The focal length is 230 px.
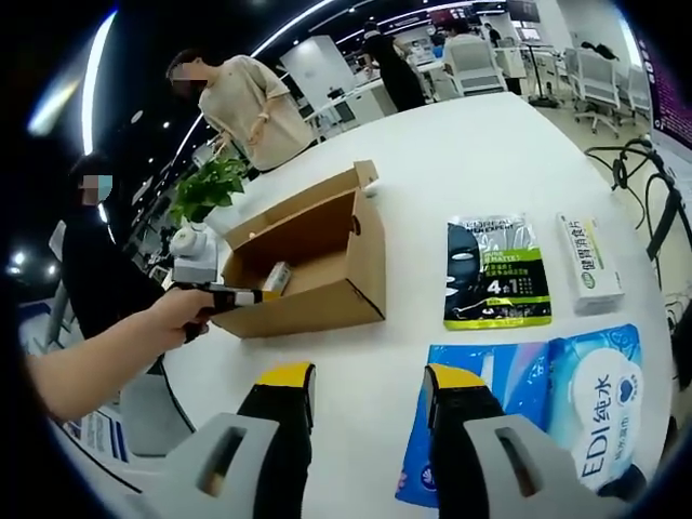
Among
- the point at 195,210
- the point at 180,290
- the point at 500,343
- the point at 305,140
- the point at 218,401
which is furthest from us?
the point at 305,140

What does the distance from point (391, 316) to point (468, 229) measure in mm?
153

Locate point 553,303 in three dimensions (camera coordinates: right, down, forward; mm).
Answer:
(194, 40, 172)

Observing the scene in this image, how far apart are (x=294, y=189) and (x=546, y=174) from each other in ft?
2.320

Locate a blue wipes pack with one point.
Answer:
[551,399]

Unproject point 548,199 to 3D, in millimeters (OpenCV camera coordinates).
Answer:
(269, -95, 241)

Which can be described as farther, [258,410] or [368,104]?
[368,104]

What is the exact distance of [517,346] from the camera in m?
0.131

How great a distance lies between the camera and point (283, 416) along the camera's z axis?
2.43 inches

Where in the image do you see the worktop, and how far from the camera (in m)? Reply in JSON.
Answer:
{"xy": [454, 151], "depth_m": 0.422}

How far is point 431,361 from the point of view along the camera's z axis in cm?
16.1

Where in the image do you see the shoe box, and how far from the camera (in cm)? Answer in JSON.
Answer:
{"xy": [336, 292], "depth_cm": 21.7}

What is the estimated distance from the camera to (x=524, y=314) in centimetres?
18.3

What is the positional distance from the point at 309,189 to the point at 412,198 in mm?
222

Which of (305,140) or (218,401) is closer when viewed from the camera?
(218,401)

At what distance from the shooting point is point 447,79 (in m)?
1.873

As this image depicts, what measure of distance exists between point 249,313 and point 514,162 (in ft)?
1.630

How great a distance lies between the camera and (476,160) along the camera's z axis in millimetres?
370

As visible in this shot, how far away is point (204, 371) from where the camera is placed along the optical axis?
0.364 meters

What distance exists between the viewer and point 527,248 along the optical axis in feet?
0.726
